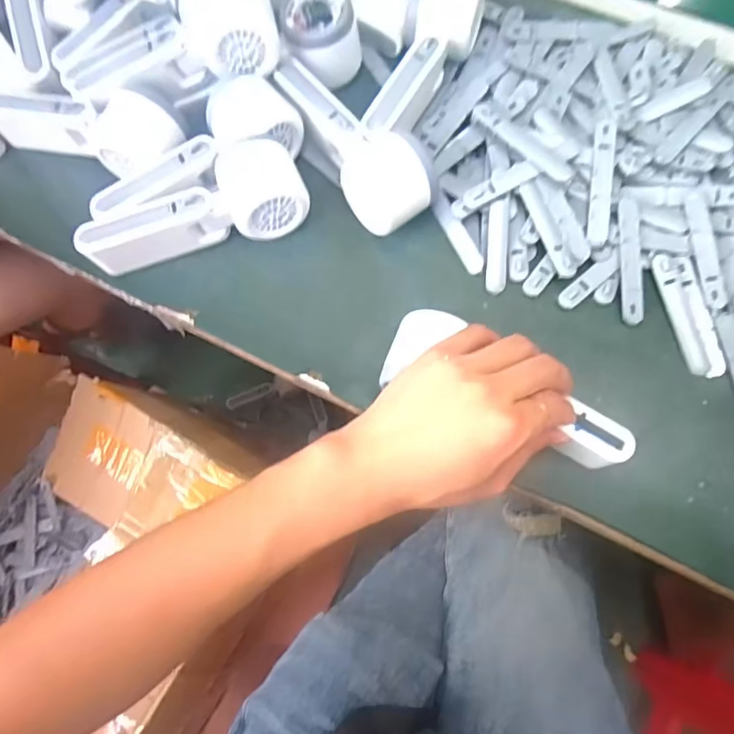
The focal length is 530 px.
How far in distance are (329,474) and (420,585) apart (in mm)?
259

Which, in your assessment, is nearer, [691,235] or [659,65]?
[691,235]

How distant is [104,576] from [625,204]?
427 mm

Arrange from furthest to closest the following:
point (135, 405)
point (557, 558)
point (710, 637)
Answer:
point (710, 637) > point (135, 405) > point (557, 558)

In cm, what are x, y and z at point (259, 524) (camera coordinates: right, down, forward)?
(-5.8, 8.7, 28.6)

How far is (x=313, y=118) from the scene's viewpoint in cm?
42.2

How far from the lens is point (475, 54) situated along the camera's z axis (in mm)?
473

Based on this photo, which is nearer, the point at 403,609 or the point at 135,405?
the point at 403,609

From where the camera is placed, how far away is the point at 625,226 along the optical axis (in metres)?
0.400

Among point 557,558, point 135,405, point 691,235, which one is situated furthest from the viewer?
point 135,405

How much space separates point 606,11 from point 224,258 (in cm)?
38.6

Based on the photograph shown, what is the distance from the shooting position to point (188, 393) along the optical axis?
1121 millimetres

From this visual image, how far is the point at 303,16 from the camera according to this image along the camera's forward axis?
44.6 centimetres

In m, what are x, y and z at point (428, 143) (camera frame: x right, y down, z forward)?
(0.050, -0.177, 0.438)

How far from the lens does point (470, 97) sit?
452mm

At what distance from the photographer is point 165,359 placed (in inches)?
42.93

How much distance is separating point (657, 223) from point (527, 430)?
0.773 ft

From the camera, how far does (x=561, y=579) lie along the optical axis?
432mm

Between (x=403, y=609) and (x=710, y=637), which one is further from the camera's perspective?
(x=710, y=637)

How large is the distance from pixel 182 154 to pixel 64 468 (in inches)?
17.16

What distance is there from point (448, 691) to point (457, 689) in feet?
0.036

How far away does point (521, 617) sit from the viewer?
42.6 centimetres

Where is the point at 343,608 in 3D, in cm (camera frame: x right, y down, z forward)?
(-2.1, 22.7, 48.3)
